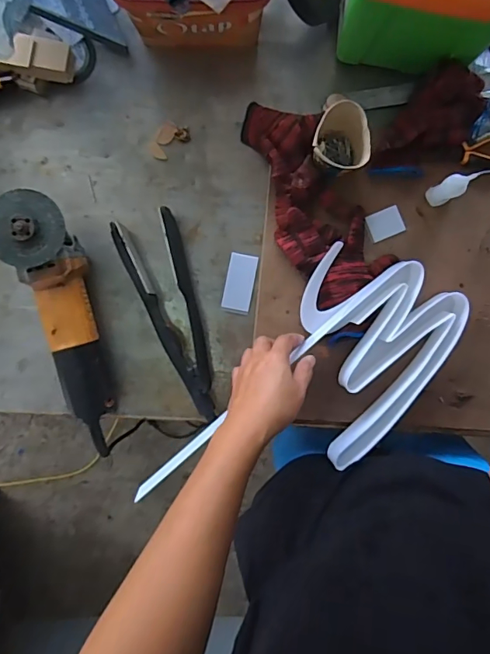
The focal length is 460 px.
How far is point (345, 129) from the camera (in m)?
0.570
